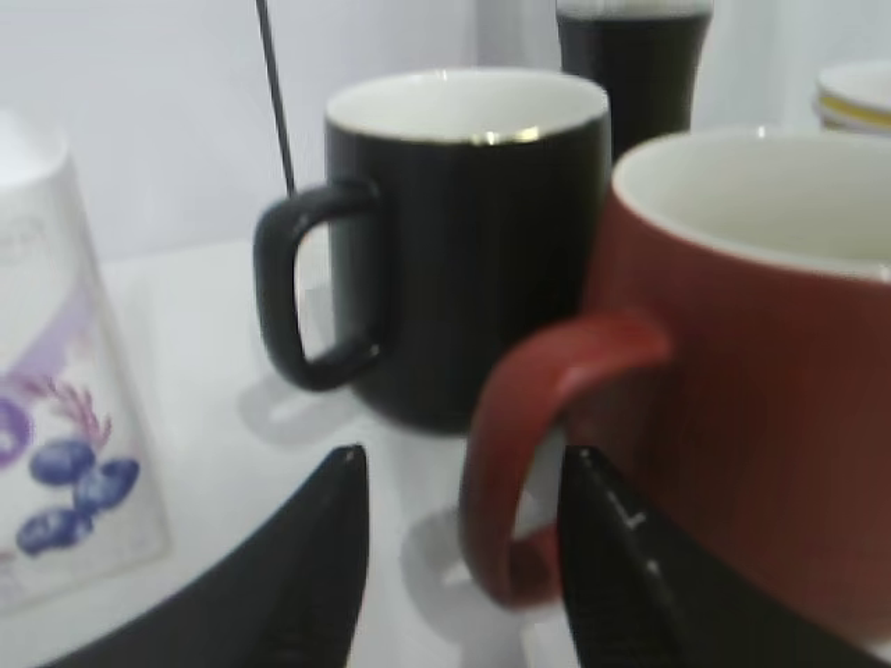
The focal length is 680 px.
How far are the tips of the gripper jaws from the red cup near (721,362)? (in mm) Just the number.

50

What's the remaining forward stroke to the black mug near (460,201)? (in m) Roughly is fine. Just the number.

0.06

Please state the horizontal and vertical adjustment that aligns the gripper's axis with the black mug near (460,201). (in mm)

1 to the right; 38 up

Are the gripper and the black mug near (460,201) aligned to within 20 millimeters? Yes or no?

no

